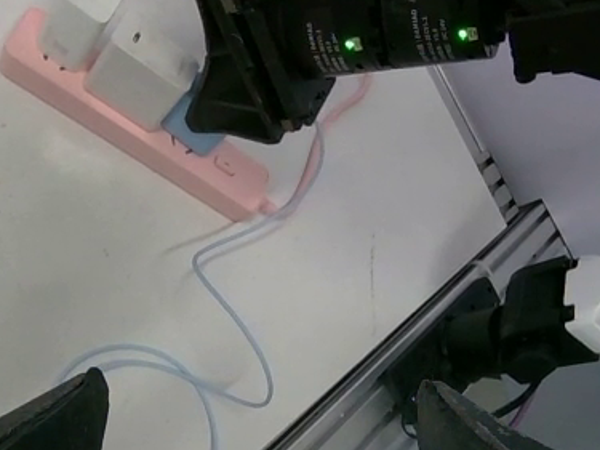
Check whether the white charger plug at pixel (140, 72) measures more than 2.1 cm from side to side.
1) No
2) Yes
2
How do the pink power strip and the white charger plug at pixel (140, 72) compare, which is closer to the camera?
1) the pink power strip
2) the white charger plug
2
